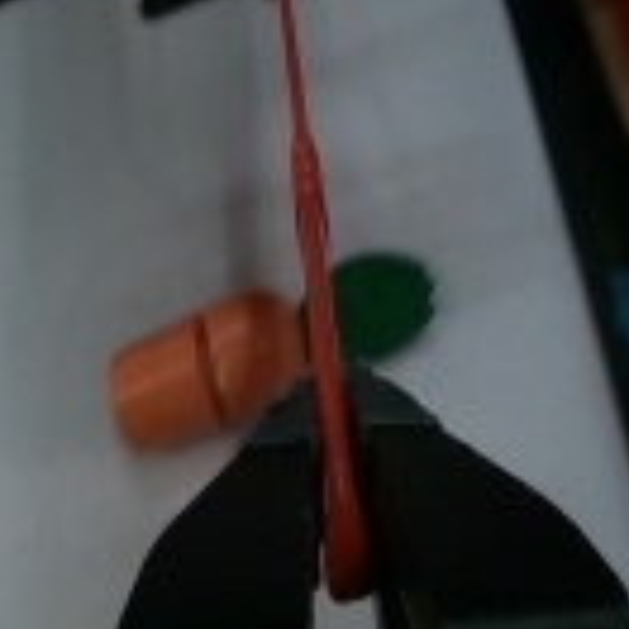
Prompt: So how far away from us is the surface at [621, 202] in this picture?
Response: It's 327 mm away.

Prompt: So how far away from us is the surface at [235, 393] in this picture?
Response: It's 302 mm away.

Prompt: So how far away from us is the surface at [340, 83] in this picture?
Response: It's 377 mm away.

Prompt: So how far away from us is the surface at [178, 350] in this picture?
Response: It's 304 mm away.

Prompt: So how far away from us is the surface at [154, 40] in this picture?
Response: It's 411 mm away.

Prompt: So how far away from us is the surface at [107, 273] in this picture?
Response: It's 369 mm away.

